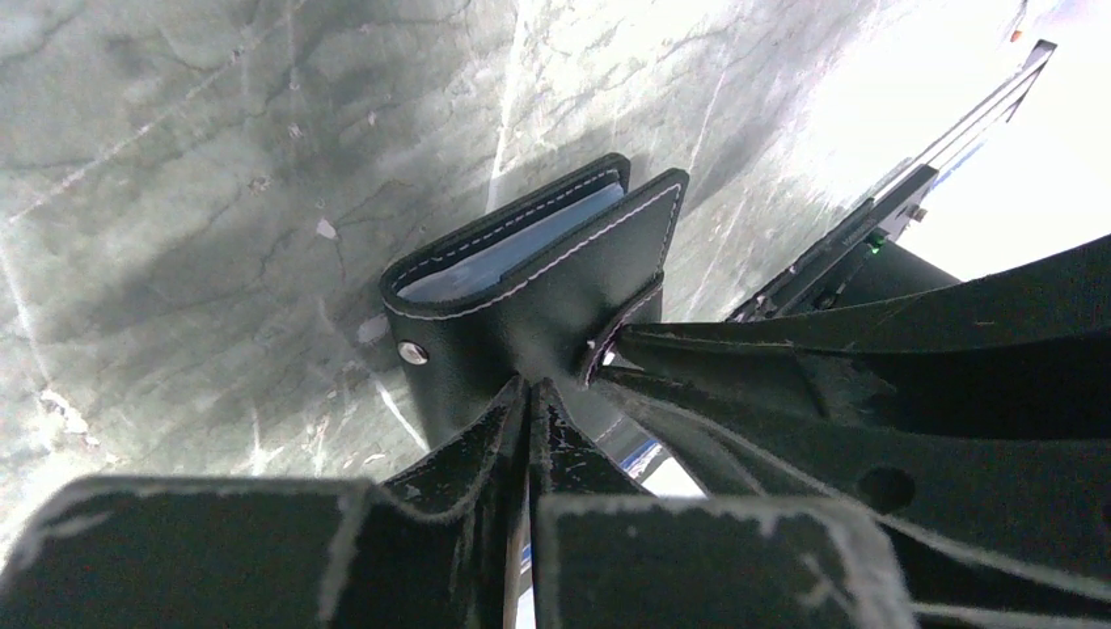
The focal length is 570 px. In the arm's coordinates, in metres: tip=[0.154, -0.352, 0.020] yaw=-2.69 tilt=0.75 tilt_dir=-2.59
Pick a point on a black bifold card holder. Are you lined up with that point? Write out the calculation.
Black bifold card holder: at (515, 298)
Spot straight below the gripper: (491, 348)
Error right in the picture ≈ -0.006 m, ignoring height (the point only appears right of the landing spot because of the viewpoint)
Error up in the picture ≈ 0.040 m
Picture right, in the arm's axes = (cos(yaw), sin(yaw)) = (cos(-2.69), sin(-2.69)) = (-0.900, -0.436)
Picture up, in the arm's axes = (-sin(yaw), cos(yaw)) = (0.436, -0.900)
Move = error right × picture right + error up × picture up = -0.006 × (-0.900, -0.436) + 0.040 × (0.436, -0.900) = (0.023, -0.033) m
Goal = tip + move = (0.154, -0.352) + (0.023, -0.033) = (0.177, -0.385) m
Length of the move = √(0.023² + (-0.033)²) = 0.040 m
Lined up (within 0.02 m)? 0.040 ≥ 0.02, so no
